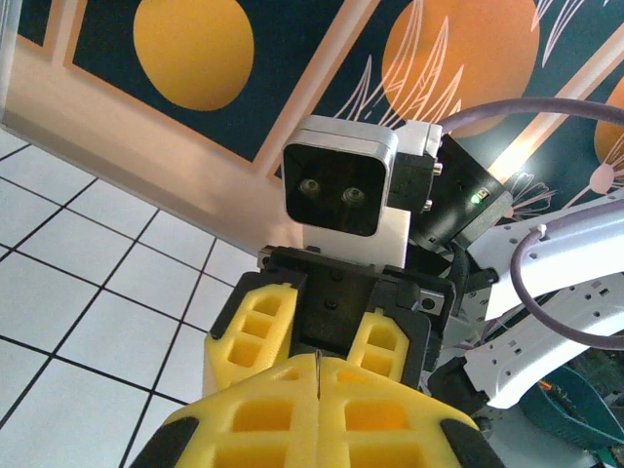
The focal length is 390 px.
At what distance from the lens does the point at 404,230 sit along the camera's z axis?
17.1 cm

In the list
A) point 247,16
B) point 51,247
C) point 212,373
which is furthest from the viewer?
point 247,16

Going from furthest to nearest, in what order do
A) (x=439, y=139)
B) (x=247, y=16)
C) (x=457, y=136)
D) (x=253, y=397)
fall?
(x=457, y=136) → (x=247, y=16) → (x=439, y=139) → (x=253, y=397)

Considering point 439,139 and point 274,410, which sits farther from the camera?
point 439,139

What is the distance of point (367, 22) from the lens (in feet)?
1.795

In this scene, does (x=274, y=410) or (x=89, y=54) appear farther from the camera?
(x=89, y=54)

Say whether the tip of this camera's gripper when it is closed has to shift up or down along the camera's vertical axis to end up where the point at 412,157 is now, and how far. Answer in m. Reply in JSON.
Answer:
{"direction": "up", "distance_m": 0.064}

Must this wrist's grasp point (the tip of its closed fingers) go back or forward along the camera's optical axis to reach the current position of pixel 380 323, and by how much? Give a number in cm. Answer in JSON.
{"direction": "forward", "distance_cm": 5.6}

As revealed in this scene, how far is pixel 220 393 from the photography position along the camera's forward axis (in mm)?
73

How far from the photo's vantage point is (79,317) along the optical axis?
1.341 ft

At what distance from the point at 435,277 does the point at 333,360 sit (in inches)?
4.50

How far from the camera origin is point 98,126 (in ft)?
2.074

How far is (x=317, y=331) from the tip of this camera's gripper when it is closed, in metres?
0.094

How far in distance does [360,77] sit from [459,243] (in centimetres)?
41.7

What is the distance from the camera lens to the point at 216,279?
0.567 metres

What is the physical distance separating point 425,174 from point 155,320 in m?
0.407

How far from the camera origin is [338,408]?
2.67 inches

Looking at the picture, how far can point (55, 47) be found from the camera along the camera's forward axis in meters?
0.570

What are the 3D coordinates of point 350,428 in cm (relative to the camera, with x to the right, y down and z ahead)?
(0.8, 3.6, 7.2)

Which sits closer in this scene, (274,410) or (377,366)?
(274,410)

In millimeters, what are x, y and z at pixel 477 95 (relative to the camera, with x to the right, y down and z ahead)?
(261, -220, 597)

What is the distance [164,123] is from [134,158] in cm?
8.8

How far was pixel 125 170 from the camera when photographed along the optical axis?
2.210ft

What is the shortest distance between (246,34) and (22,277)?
0.426 meters

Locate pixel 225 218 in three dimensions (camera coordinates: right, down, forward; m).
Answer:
(-0.158, -0.032, 0.723)

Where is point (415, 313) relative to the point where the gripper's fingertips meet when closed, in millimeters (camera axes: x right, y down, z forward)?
(41, -3, 60)

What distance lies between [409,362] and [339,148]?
0.081 m
